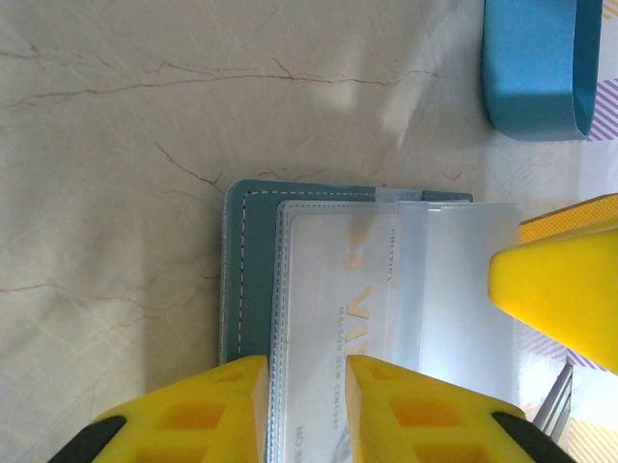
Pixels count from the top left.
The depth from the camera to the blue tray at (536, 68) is 186 mm.
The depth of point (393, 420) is 62 mm.
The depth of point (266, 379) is 86 mm.
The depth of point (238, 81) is 93 mm.
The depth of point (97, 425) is 61 mm.
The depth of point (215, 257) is 91 mm.
